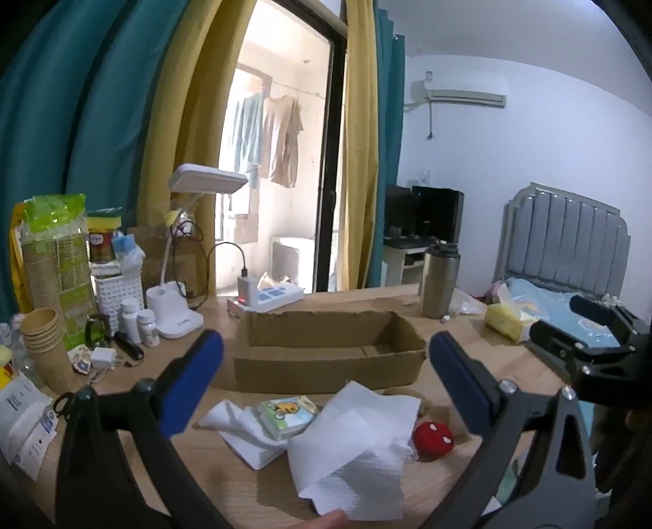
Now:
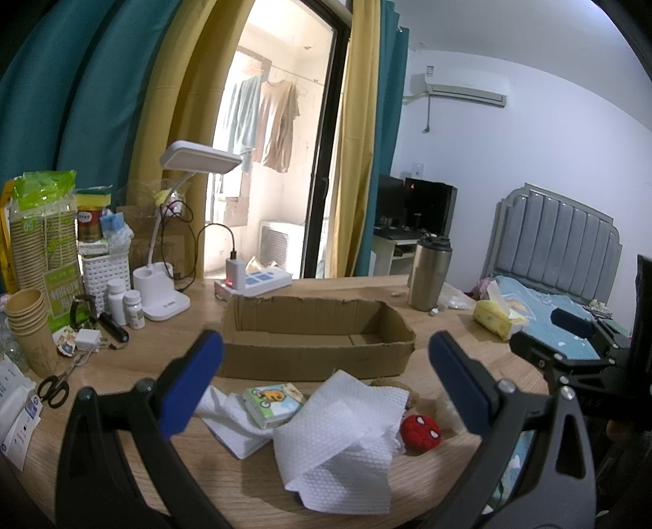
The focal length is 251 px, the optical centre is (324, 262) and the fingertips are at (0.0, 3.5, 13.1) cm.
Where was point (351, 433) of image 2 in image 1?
[364, 441]
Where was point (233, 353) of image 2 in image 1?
[247, 367]
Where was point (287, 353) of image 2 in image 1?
[301, 366]
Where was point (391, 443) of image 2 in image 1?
[404, 450]
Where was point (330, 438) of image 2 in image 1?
[343, 447]
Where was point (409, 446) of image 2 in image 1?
[422, 452]
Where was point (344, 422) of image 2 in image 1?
[357, 431]
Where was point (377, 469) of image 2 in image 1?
[390, 476]
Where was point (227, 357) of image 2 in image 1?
[241, 371]
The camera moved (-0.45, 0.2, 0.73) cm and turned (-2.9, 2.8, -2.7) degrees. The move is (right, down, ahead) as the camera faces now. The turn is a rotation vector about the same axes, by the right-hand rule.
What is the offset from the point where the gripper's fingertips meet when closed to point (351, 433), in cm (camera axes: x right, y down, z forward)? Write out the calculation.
In image 1: (364, 441)
Lens distortion: too large to triangulate
Depth ≈ 16.8 cm
Right of the camera ≈ 2.2 cm
Down from the camera ≈ 13.9 cm
Offset = (right, down, depth) - fingertips = (2.2, 13.9, 16.8) - (0.0, 3.5, 13.1) = (2.2, 10.4, 3.7) cm
Is that point where the fingertips would close? no
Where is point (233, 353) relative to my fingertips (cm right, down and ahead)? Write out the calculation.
In image 1: (247, 367)
Lens distortion: too large to triangulate
Depth ≈ 26.9 cm
Right of the camera ≈ -10.7 cm
Down from the camera ≈ 10.7 cm
Offset = (right, down, depth) - fingertips = (-10.7, 10.7, 26.9) - (0.0, 3.5, 13.1) = (-10.7, 7.2, 13.8) cm
Is that point where the fingertips would close? no
